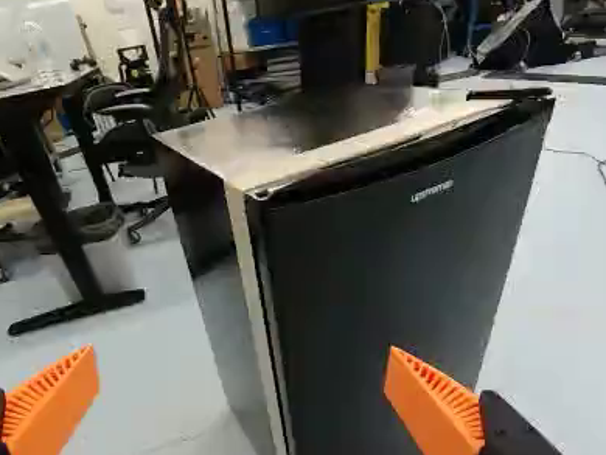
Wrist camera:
Q: More than 0.4 meters between the camera and the point at (328, 104)? (yes/no)
A: yes
Q: the point at (595, 98) further from lens than the point at (278, 52)
(yes/no)
A: no
Q: Which of these two is further from the camera: the point at (564, 187), the point at (233, 148)?
A: point at (564, 187)
Q: Report the depth value at the point at (5, 345). Measure in metres. Leave out the unit.
A: 1.28
Q: Looking at this photo, what's the depth of the point at (159, 252) in metres? Leave out the unit.
A: 1.86
Q: Work out how far the point at (278, 52) is from the point at (595, 98). Measure in metres. Leave out the unit.
A: 3.18
Q: What is the Euclidean distance between the point at (233, 148) and the point at (5, 345) in metres? Leave out the unit.
A: 1.46
Q: Measure the point at (328, 104) to the point at (564, 187), straight line. Measure in metres. Leave out the unit.
A: 2.03
